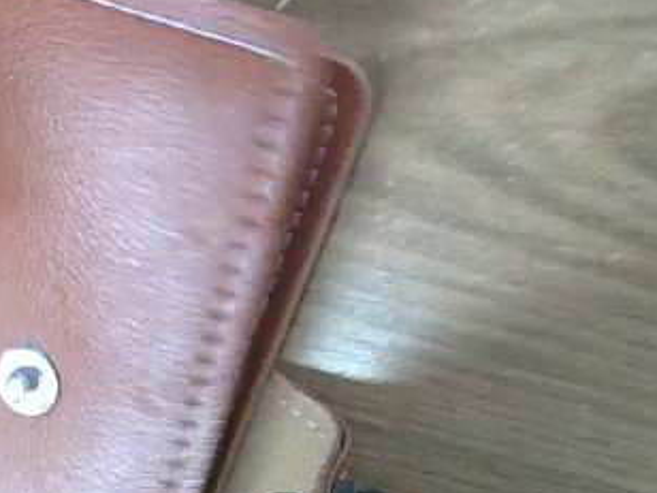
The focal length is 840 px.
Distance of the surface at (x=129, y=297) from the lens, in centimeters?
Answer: Approx. 10.0 cm.
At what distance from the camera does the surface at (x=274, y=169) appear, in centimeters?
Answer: Approx. 9.4 cm.
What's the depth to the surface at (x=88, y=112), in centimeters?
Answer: Approx. 9.8 cm.
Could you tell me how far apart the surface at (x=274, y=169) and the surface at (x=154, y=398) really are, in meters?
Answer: Approx. 0.032 m.
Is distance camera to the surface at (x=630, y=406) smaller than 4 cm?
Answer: No.
